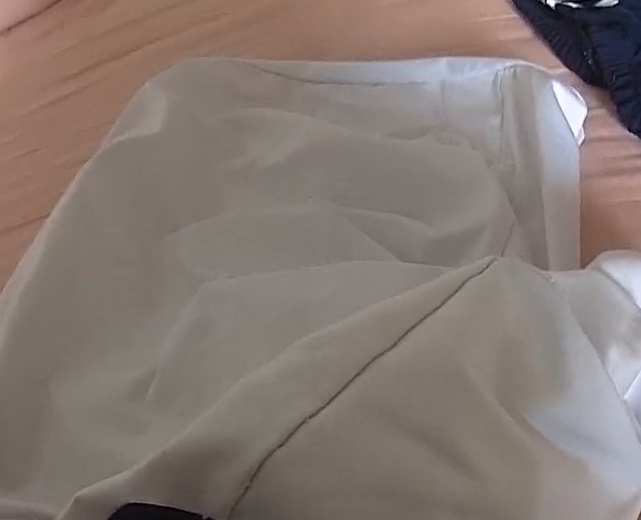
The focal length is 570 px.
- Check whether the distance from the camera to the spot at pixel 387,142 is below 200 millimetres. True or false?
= false
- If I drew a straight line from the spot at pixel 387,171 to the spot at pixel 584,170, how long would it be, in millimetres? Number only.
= 110
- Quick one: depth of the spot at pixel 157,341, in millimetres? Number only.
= 241
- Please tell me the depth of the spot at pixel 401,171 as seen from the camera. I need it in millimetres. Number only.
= 284
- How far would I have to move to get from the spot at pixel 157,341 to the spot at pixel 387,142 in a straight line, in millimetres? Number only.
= 157
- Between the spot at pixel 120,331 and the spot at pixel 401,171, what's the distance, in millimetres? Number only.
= 158
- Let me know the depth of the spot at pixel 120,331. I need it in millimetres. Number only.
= 249
